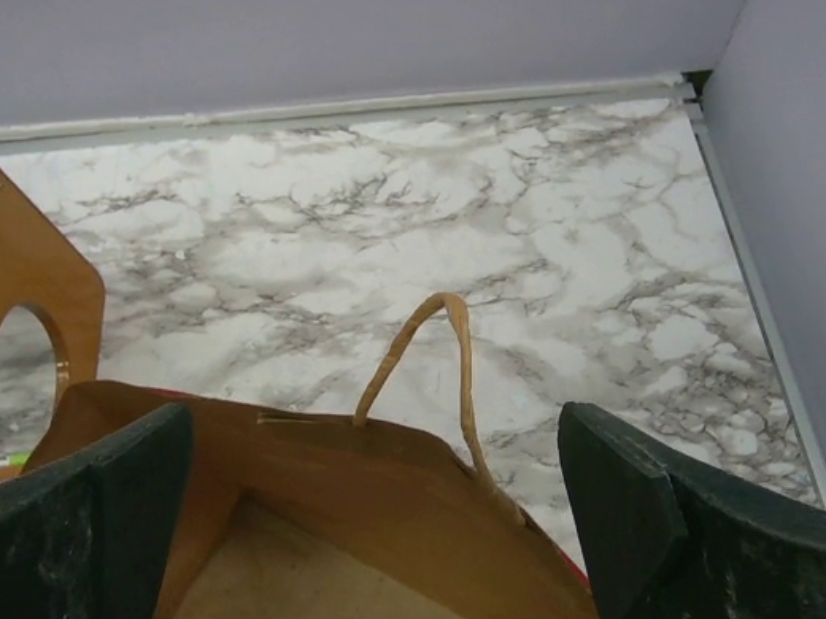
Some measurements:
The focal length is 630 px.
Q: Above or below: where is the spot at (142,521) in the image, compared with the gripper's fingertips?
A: below
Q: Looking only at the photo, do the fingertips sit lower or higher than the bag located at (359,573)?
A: higher
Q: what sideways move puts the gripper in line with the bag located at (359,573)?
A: 23 millimeters left
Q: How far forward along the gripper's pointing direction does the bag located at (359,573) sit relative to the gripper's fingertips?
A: 72 millimeters
